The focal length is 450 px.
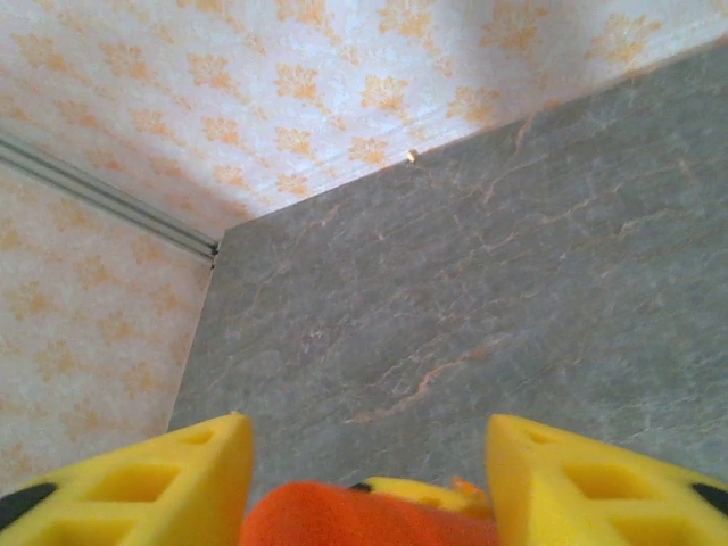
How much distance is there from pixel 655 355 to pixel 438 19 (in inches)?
12.76

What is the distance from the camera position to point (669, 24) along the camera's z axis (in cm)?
36.6

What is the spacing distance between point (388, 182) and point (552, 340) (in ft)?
0.969

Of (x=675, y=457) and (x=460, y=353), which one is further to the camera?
(x=460, y=353)

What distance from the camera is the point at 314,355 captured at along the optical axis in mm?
525

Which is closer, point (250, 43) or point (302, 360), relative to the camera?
point (250, 43)

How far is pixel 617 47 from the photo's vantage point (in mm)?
391

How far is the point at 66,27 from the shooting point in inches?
17.76

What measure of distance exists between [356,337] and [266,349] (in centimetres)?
15.6

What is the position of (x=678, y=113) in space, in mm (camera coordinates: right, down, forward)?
(257, -129, 365)

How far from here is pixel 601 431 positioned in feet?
1.016

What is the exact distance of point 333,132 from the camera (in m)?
0.538

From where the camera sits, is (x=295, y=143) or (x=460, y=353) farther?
(x=295, y=143)

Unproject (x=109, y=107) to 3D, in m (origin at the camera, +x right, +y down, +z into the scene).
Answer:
(-0.323, -0.202, 0.549)

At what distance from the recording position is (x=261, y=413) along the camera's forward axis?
54.5 centimetres

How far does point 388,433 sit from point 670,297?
0.855 ft

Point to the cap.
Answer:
(341, 518)

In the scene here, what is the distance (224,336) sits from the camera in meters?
0.665
